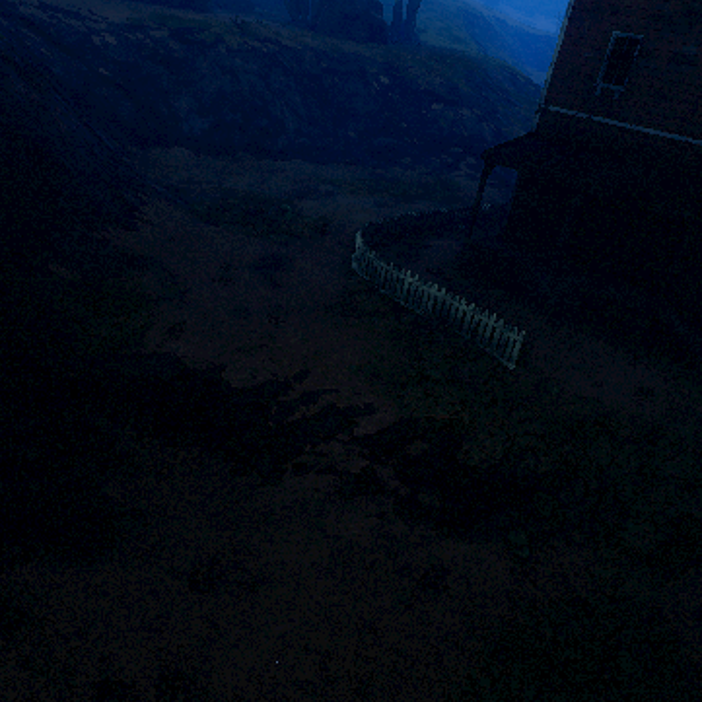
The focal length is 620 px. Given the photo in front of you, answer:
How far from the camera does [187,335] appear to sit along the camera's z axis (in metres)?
15.1

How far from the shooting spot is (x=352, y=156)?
3425 cm

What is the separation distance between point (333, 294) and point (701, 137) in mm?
10501

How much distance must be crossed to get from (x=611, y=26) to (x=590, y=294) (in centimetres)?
735

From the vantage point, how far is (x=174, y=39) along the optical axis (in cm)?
3233

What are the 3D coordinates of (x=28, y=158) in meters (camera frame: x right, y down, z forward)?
(-8.67, -5.09, 16.76)

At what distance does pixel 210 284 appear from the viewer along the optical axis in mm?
17190

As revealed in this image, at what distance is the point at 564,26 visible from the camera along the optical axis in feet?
62.9

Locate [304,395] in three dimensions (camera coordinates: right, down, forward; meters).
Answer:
(-1.09, 1.04, 13.98)

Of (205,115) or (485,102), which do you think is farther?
(485,102)

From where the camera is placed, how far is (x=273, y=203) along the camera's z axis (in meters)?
25.4

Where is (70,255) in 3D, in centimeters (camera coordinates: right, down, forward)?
(-716, -238, 1578)

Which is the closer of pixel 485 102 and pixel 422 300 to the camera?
pixel 422 300

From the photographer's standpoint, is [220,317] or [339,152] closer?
[220,317]

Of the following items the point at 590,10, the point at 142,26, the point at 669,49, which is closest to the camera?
the point at 669,49

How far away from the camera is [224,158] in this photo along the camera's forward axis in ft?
99.2

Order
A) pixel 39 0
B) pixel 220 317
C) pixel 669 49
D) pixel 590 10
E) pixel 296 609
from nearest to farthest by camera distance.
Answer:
pixel 296 609
pixel 220 317
pixel 669 49
pixel 590 10
pixel 39 0

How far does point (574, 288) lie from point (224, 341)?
33.5ft

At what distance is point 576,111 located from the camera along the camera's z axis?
1942 cm

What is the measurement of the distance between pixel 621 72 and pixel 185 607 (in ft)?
72.5

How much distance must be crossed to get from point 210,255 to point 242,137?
47.3 ft

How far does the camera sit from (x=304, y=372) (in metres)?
14.5

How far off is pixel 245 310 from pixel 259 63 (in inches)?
868
